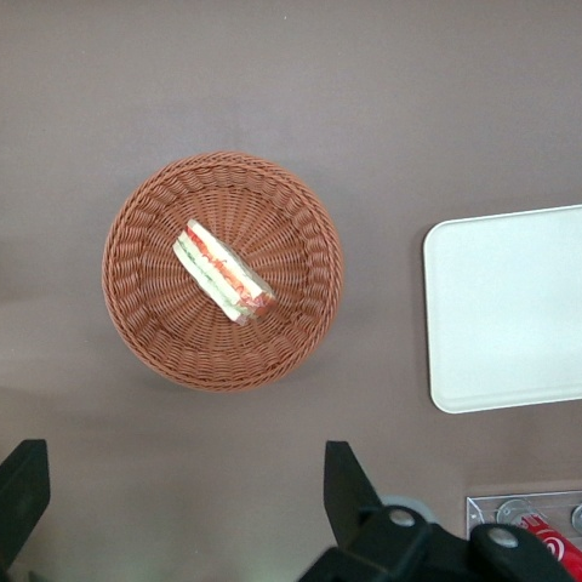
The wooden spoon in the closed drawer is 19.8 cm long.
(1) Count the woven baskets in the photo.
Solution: There is one woven basket.
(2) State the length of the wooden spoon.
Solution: The wooden spoon is 19.8 cm long.
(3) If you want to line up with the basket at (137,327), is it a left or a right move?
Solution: left
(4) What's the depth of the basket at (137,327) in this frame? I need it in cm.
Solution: 60.1
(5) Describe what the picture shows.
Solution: A round woven basket holding a sandwich sits on a grey surface near a white tray, with a red item in a clear container at the lower right and dark gripper parts along the bottom edge.
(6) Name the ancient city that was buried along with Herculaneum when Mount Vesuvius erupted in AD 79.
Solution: The city was Pompeii.
